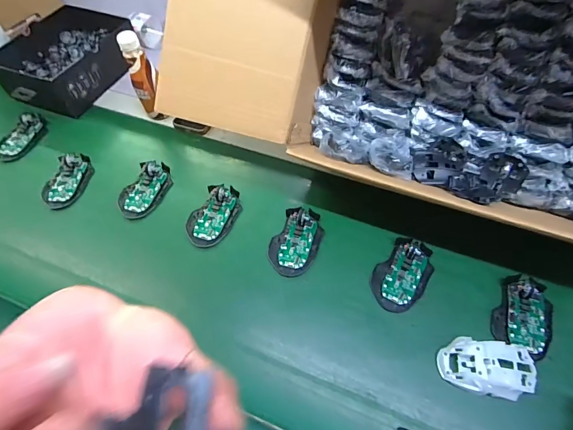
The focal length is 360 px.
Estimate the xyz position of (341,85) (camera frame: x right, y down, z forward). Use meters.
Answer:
(0.082, -0.192, 0.539)

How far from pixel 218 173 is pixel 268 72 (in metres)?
0.242

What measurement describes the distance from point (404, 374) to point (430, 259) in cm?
17.2

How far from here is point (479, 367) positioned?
1.428 feet

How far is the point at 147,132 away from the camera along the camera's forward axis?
72.6 cm

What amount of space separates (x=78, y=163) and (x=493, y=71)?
27.42 inches

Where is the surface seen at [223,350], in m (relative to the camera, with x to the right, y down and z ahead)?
(-0.083, 0.182, 0.488)

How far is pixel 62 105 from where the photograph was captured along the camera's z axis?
736 millimetres

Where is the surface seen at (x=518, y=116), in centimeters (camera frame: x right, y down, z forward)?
(31.6, -13.4, 48.3)

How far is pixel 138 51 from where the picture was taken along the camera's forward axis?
25.27 inches

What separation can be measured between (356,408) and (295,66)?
0.438 metres

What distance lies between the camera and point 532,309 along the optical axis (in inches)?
19.09

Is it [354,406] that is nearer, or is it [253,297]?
[354,406]

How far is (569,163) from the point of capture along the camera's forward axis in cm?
46.7

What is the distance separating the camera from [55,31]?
84.5cm

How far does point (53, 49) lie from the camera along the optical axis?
32.83 inches

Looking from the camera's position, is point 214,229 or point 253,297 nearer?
point 253,297

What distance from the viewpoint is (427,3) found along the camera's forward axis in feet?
1.737

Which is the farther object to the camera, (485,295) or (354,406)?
(485,295)

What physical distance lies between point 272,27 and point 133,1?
66.3 cm

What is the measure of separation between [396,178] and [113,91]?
0.648 meters
